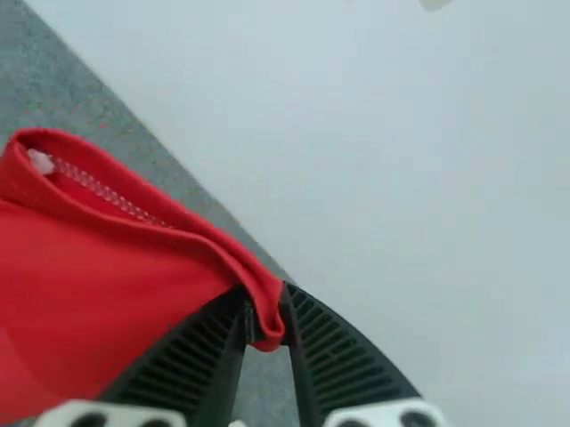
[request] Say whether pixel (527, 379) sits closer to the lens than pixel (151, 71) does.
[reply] No.
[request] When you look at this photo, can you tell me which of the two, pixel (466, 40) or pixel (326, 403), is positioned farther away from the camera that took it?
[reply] Pixel (466, 40).
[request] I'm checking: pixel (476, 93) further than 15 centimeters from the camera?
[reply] Yes.
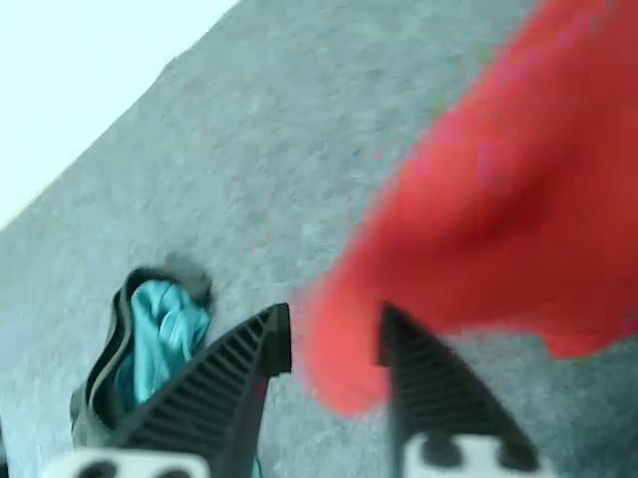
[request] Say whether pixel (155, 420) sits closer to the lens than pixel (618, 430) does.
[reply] Yes.
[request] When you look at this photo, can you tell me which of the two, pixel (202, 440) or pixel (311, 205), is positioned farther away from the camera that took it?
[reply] Pixel (311, 205).
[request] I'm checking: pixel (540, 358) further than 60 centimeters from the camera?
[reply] No.
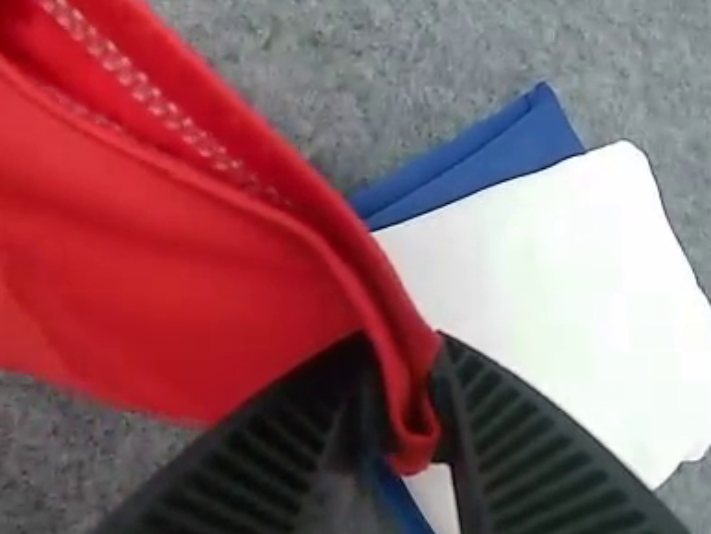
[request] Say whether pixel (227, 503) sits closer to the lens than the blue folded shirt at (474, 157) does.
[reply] Yes.
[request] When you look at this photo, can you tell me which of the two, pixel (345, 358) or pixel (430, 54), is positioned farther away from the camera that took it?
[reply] Pixel (430, 54).
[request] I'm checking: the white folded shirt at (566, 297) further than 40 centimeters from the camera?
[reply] No.
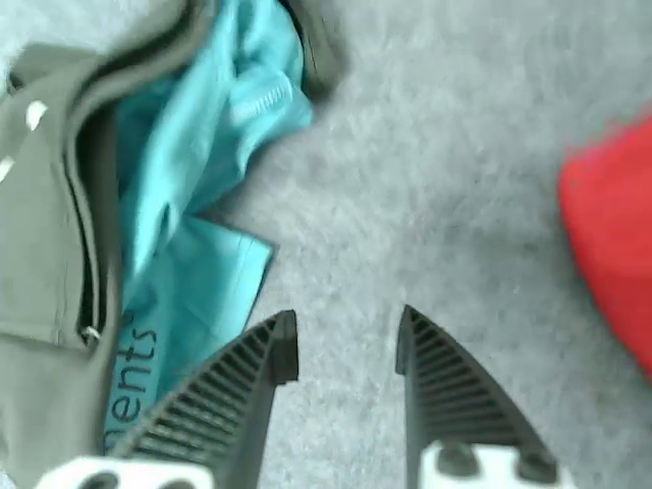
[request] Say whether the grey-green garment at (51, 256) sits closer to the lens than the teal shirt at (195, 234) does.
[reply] Yes.
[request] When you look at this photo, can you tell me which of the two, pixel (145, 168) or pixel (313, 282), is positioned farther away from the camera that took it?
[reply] Pixel (313, 282).
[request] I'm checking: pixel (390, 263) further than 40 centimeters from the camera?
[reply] No.
